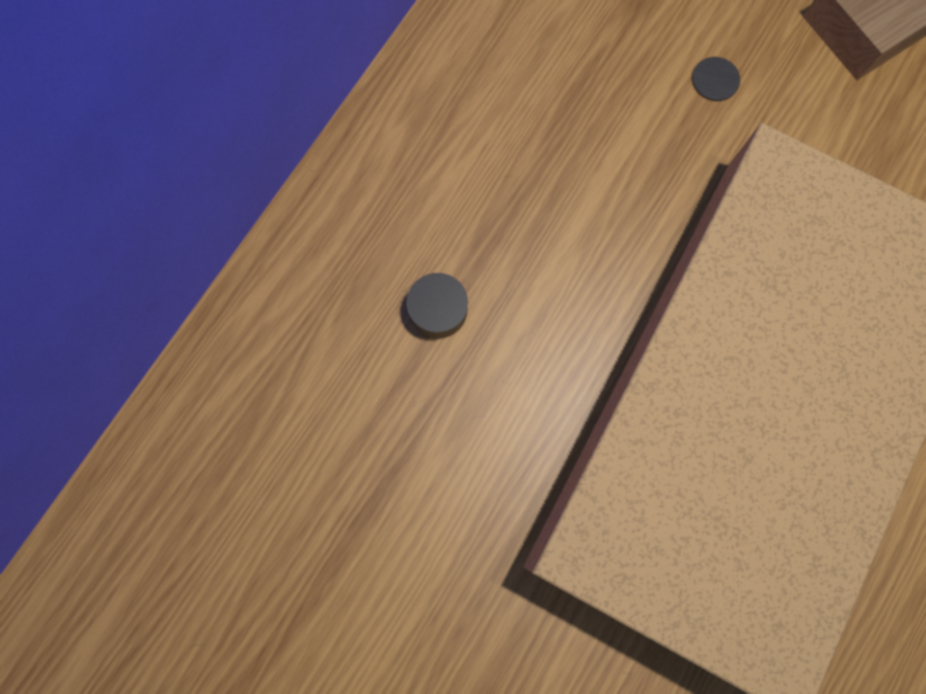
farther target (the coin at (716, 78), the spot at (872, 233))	coin at (716, 78)
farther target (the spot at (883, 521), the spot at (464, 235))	spot at (464, 235)
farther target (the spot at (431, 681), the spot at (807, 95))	spot at (807, 95)
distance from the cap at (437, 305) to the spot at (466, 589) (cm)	13
